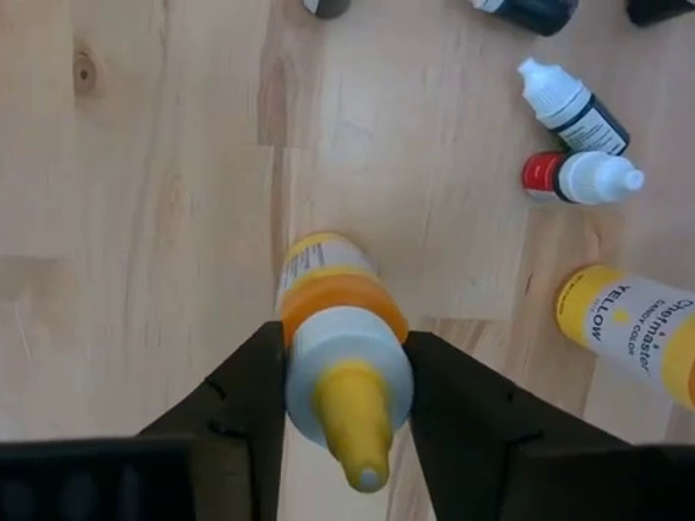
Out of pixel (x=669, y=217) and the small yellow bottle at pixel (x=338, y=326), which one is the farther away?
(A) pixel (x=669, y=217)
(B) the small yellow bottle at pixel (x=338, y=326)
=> A
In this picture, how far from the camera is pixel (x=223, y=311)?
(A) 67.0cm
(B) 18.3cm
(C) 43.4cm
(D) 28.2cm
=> B
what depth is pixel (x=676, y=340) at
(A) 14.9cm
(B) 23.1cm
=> A
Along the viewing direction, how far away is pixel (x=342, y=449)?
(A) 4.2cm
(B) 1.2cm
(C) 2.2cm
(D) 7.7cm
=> D
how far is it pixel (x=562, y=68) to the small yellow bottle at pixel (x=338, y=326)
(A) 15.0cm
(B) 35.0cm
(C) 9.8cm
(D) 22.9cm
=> A
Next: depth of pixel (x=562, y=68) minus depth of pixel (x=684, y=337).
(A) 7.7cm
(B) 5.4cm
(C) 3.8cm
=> C
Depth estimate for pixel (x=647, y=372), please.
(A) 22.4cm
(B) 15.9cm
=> B
